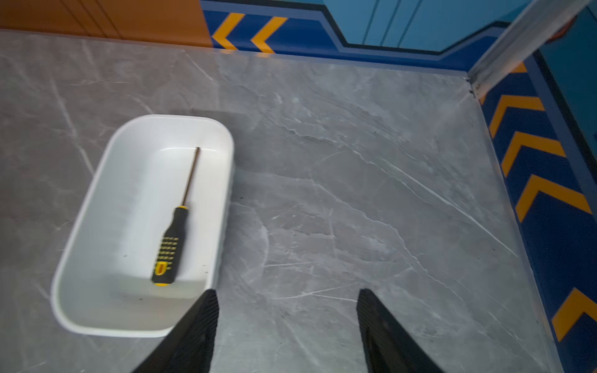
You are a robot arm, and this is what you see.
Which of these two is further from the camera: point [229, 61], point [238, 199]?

point [229, 61]

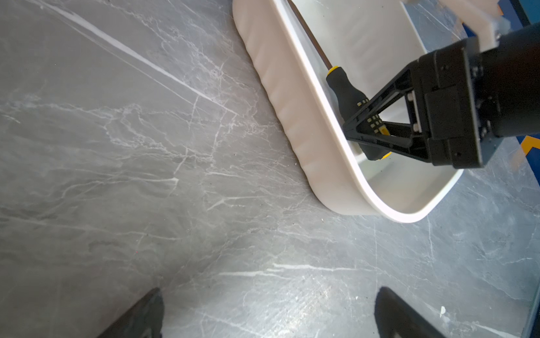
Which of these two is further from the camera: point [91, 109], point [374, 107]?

point [374, 107]

